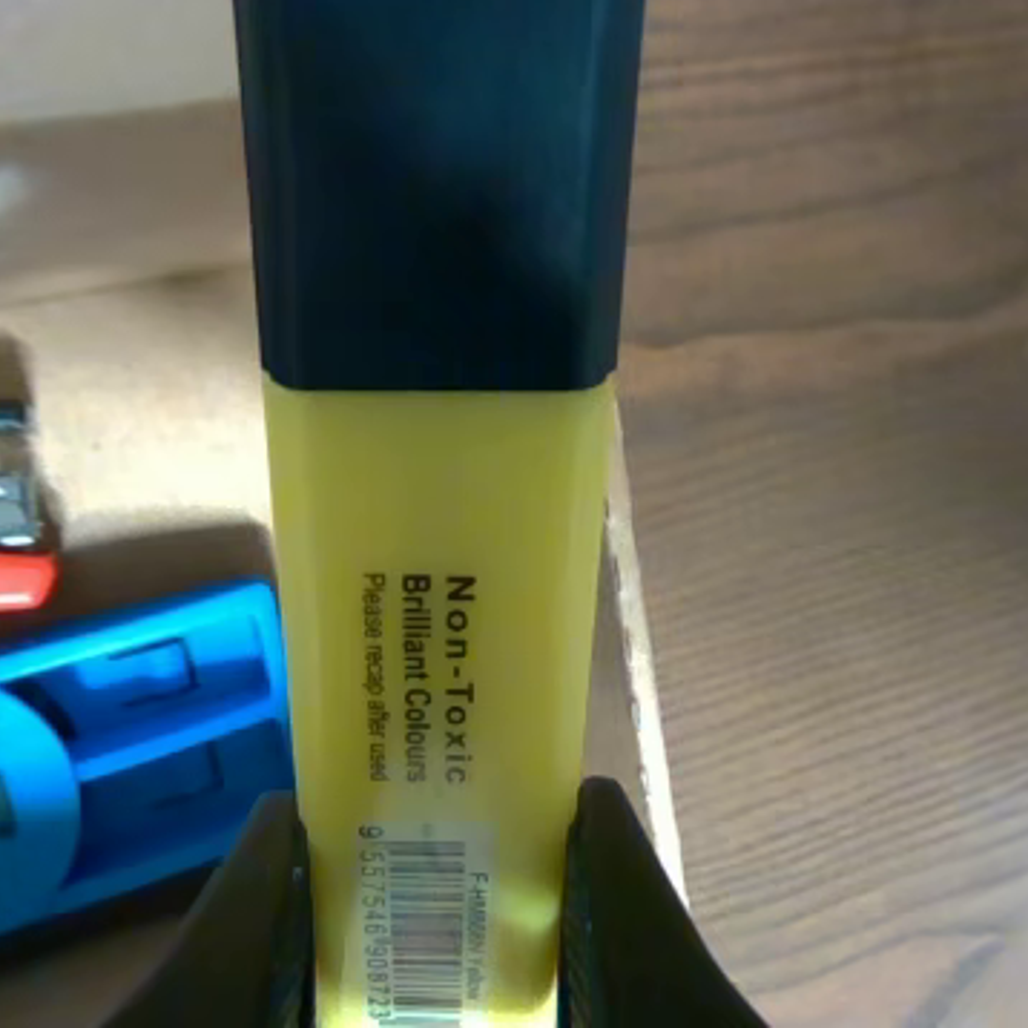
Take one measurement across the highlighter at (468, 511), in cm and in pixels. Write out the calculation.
Real span ≈ 2.4 cm
Endpoints: (274, 511), (601, 511)
Span in the image = 601 − 274 = 327 px
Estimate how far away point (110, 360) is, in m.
0.196
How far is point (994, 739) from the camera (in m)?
0.282
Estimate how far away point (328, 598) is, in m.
0.069
